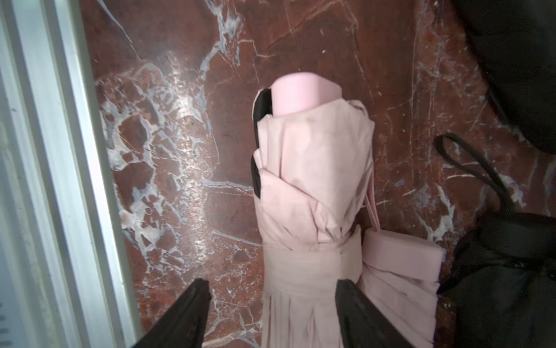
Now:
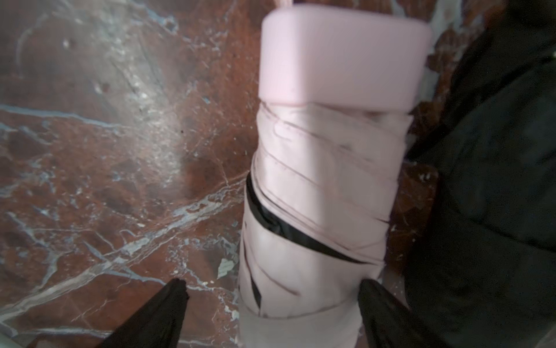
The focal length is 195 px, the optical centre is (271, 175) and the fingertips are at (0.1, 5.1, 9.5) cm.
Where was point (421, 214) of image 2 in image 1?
[449, 332]
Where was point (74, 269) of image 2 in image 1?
[223, 331]
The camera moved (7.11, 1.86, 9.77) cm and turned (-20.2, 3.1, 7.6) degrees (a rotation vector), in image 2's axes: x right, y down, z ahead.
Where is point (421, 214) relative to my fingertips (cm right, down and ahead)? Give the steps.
In image 1: (449, 332)
Lens distortion: small
Corrected for the turn = (449, 332) rotated by (20.2, -3.1, -7.6) degrees = (416, 219)
Parallax in x = 416 - 421 = -5 px, too small to triangulate
Estimated depth ~ 11.9 cm
Right of the camera ~ 9.2 cm
Down from the camera ~ 2.2 cm
From the fingertips = (right, down, depth) - fingertips = (9.2, 2.2, 11.9) - (0.1, 5.1, 9.5) = (9.1, -2.9, 2.4) cm
If I closed now, would that point be between the fingertips? no
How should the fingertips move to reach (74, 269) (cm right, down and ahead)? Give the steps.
In image 1: (223, 331)
Lens distortion: small
Corrected for the turn = (223, 331) rotated by (20.2, -3.1, -7.6) degrees = (235, 246)
Parallax in x = 235 - 74 = 161 px
Pixels from centre = 235 - 271 = -36 px
Depth = (focal length * move right - pixels from centre * move ahead) / parallax = (195 * 7.11 - (-36) * 9.77) / 161 = (1386.45 - (-351.72)) / 161 = 1738.17 / 161 = 10.8 cm
Right of the camera ~ -11.0 cm
Down from the camera ~ 4.9 cm
From the fingertips = (right, down, depth) - fingertips = (-11.0, 4.9, 10.8) - (0.1, 5.1, 9.5) = (-11.1, -0.2, 1.3) cm
If I closed now, would that point be between the fingertips? no
